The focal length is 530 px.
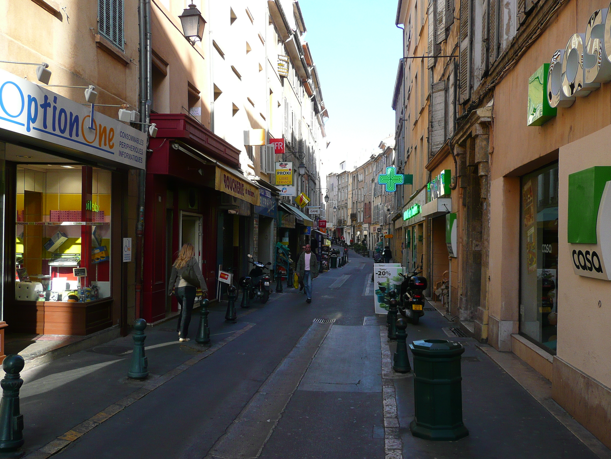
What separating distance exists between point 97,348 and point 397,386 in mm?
4730

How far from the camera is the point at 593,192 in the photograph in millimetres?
4674

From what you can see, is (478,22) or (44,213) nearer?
(44,213)

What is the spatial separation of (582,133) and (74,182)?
7.31 metres

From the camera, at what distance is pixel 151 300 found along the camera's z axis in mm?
10179

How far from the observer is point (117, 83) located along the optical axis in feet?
30.0

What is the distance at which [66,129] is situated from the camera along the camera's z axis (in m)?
6.98

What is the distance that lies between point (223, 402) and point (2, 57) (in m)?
4.75

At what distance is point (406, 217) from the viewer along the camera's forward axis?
19940 mm

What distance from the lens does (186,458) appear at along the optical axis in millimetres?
4375

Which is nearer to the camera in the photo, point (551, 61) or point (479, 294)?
point (551, 61)

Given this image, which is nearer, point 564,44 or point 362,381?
point 564,44

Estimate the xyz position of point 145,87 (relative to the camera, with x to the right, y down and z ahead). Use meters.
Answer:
(-3.01, -2.66, 9.95)

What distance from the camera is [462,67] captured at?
12.1m

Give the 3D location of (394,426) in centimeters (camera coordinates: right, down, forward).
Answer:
(84, 187, 508)

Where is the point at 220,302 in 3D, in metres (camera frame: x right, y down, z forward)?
(-2.41, 2.07, 15.10)

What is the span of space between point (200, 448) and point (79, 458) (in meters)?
0.98

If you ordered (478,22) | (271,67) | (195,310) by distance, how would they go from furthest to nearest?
(271,67)
(195,310)
(478,22)

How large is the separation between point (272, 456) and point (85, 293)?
549 centimetres

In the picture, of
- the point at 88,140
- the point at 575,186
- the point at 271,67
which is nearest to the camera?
the point at 575,186

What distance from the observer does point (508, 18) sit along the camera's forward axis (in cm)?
862

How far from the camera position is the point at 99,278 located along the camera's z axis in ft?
29.6

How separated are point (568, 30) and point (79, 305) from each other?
7.67 meters
